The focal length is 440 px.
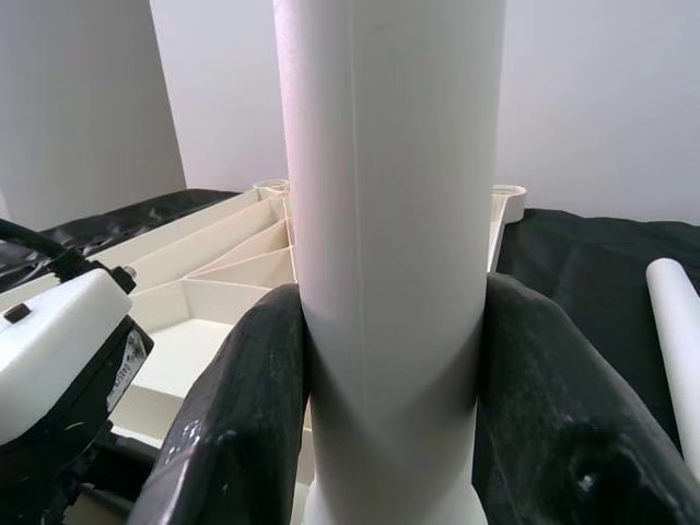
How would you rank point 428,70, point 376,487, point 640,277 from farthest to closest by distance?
point 640,277 > point 376,487 > point 428,70

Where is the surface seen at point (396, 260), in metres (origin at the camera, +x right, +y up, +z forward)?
(0.007, -0.001, 0.067)

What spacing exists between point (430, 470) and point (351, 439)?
1.6 centimetres

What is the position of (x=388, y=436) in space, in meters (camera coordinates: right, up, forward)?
(0.007, -0.031, 0.077)

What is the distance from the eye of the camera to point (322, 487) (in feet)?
0.303

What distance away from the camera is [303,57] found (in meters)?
0.065

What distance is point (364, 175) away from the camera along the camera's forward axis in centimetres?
6.4

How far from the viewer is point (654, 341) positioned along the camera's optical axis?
0.908ft

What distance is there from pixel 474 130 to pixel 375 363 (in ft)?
0.129

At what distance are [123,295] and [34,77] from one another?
973 mm

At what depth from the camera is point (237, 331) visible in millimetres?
72

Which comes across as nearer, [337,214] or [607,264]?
[337,214]

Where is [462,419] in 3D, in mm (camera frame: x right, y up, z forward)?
(21, -30, 81)

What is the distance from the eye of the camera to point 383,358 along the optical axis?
0.071 meters

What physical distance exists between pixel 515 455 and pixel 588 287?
1.068 feet

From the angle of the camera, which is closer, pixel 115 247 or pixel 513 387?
pixel 513 387

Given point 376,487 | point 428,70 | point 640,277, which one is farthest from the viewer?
point 640,277

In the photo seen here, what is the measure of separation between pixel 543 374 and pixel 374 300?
2.6 centimetres

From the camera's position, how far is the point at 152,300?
0.993 feet

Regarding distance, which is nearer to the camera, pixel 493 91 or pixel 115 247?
pixel 493 91

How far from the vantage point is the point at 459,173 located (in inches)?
2.58

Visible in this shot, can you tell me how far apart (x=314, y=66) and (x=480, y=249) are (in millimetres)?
38

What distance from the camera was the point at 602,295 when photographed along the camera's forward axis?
333 mm
